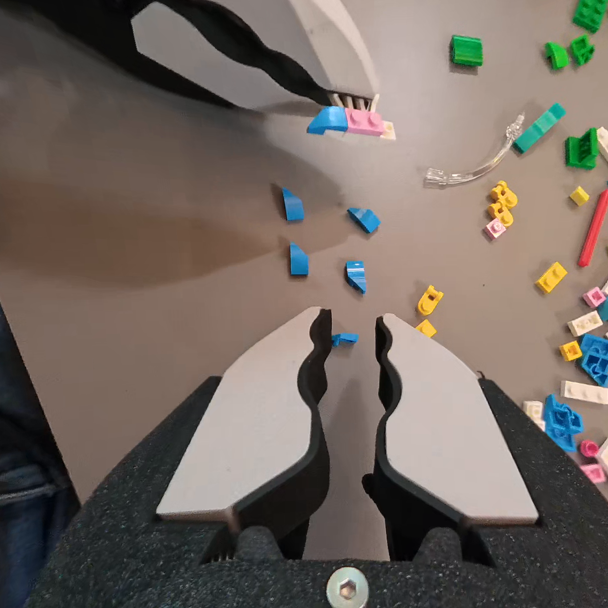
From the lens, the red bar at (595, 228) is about 0.18 meters away.
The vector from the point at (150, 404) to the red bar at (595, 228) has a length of 0.23 meters.
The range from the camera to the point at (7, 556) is 0.22 meters.
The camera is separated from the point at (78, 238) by 0.17 meters.
